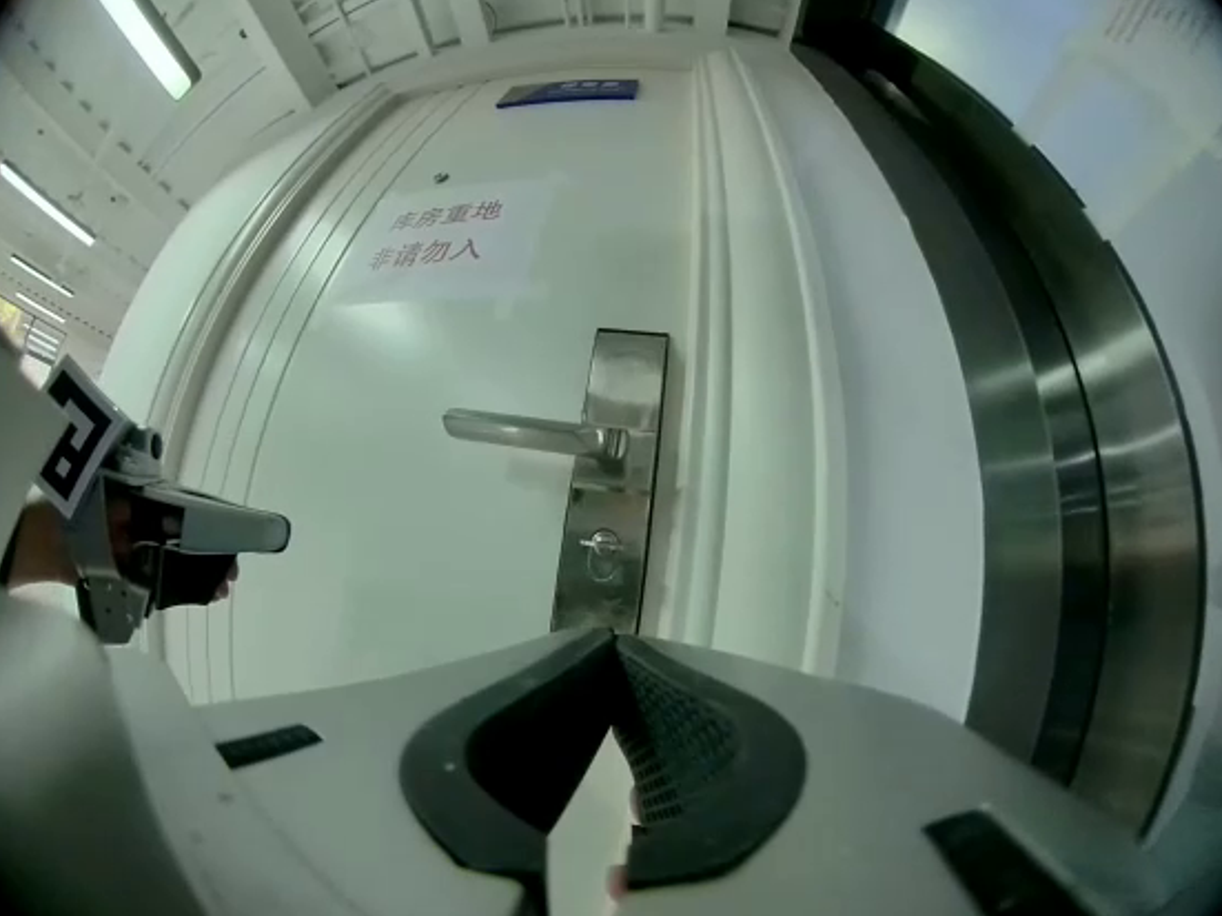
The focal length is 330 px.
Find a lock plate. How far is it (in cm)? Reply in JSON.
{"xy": [611, 497], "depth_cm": 26.6}
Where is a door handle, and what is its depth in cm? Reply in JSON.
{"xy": [575, 438], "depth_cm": 21.7}
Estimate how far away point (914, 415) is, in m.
0.252
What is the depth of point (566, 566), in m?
0.258
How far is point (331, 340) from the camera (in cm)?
32.8
